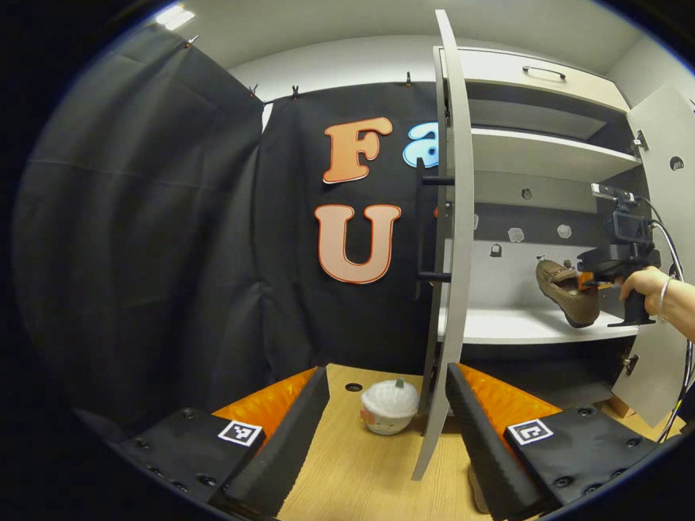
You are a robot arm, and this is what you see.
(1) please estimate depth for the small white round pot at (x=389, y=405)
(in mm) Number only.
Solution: 487
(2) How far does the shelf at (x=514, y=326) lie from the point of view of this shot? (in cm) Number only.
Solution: 44.7
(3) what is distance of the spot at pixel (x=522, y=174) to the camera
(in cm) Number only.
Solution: 62.6
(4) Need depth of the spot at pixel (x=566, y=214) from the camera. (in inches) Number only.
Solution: 22.9
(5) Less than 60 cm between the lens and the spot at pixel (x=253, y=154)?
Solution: No
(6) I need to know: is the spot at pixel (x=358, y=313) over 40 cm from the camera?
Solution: Yes
